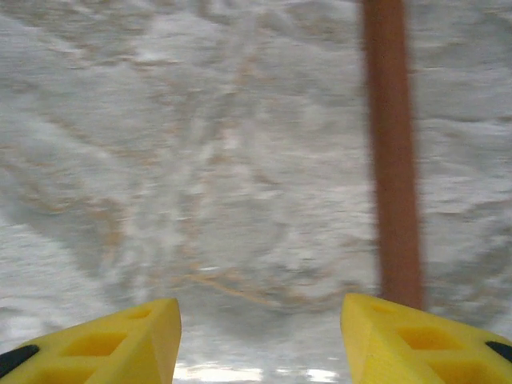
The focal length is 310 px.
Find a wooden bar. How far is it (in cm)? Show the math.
Pixel: (382, 15)
Edge pixels: (373, 155), (414, 153)
Size in the image = sqrt((414 - 373)^2 + (155 - 153)^2) = 41 px
Real size ≈ 2.5 cm
Depth = focal length * real size / size in the image = 310 * 2.5 / 41 = 18.9 cm
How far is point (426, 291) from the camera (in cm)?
18.9
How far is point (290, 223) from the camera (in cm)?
19.1
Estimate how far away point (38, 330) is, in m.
0.20
